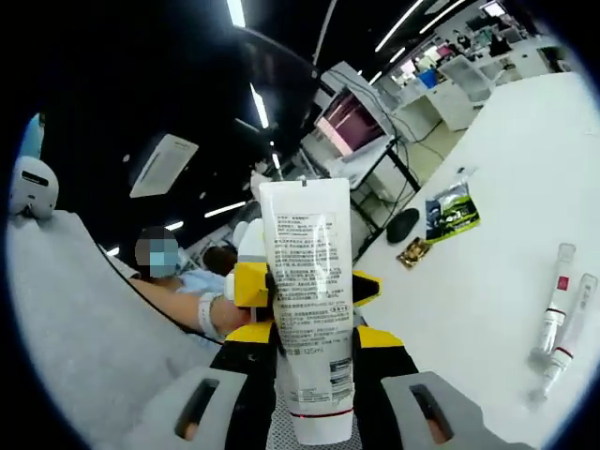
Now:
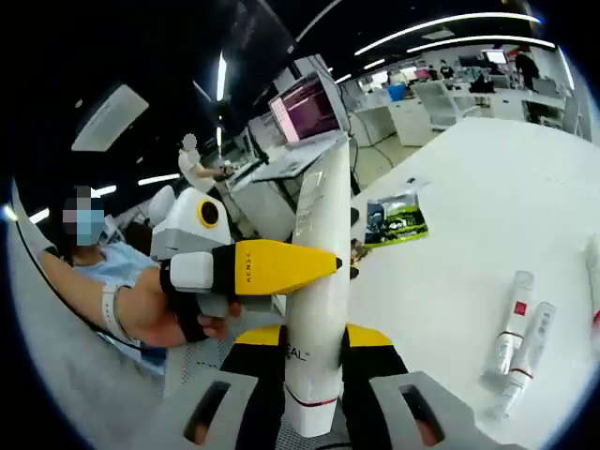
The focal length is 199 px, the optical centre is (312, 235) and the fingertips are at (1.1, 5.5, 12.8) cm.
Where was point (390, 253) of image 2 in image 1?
[447, 246]
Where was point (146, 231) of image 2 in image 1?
[227, 253]
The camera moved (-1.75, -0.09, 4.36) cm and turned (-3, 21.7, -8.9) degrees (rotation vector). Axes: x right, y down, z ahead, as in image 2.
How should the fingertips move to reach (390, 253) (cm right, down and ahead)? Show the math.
In image 1: (447, 246)
Lens distortion: too large to triangulate
Depth by eye ≈ 29.7 cm
Right of the camera ≈ 12.4 cm
Down from the camera ≈ 2.9 cm
Offset = (right, down, depth) - fingertips = (12.4, 2.9, 29.7) - (1.1, 5.5, 12.8) = (11.3, -2.6, 16.9) cm
Between the fingers? no
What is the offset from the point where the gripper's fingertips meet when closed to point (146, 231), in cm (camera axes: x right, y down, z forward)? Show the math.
In image 1: (227, 253)
Lens distortion: too large to triangulate
Depth by eye ≈ 14.4 cm
Right of the camera ≈ -16.1 cm
Down from the camera ≈ -0.4 cm
Offset = (right, down, depth) - fingertips = (-16.1, -0.4, 14.4) - (1.1, 5.5, 12.8) = (-17.2, -5.9, 1.6) cm
Between the fingers? no
